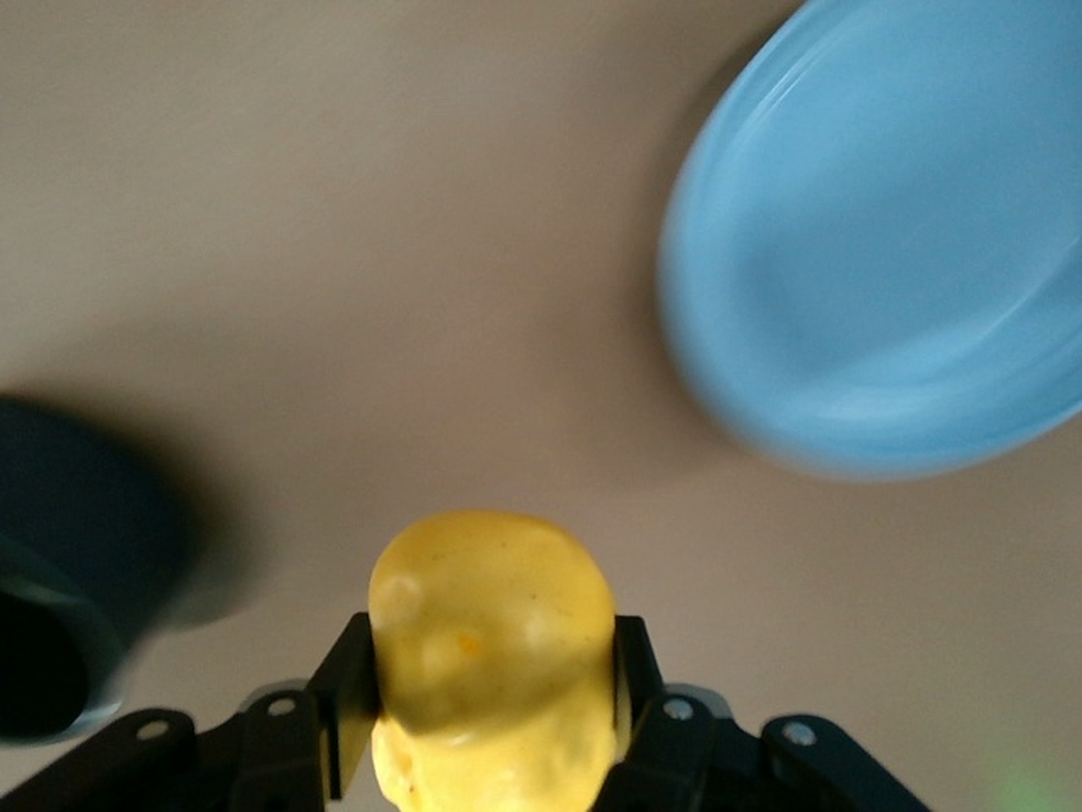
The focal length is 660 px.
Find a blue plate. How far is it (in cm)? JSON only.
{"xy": [895, 254], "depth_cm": 24.7}
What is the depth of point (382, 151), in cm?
24.9
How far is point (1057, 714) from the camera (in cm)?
37.6
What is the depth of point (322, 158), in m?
0.251
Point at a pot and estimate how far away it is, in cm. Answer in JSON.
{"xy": [66, 594], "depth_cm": 28.4}
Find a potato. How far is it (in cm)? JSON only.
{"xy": [491, 635], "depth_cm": 13.2}
